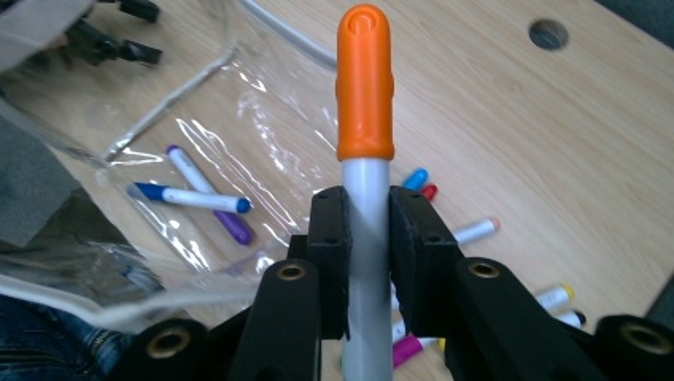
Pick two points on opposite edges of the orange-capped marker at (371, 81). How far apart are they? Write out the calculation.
Actual span: about 2.0 cm
Opposite edges: (336, 81), (393, 81)
Apparent span = 393 - 336 = 57 px
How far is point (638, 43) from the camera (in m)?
0.42
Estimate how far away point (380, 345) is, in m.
0.10
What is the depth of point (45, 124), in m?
0.38
